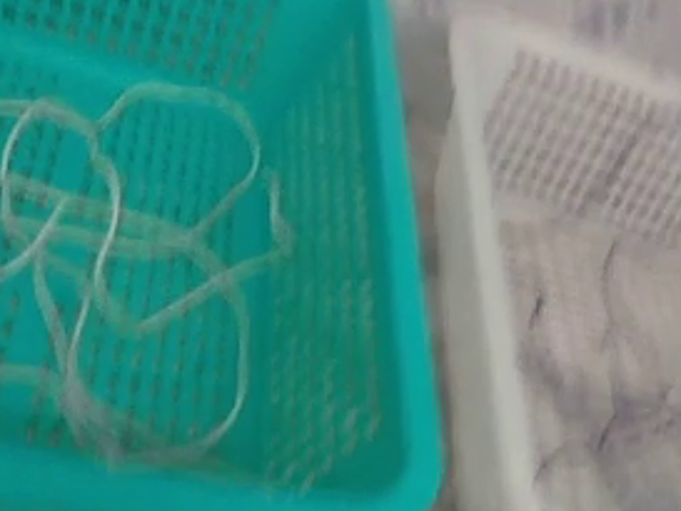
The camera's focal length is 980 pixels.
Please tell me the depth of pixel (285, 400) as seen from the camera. 41 centimetres.
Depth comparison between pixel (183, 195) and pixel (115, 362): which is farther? Pixel (183, 195).
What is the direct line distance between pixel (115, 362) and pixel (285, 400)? 7 centimetres.
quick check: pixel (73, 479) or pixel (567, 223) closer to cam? Pixel (73, 479).
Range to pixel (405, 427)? 33 centimetres.
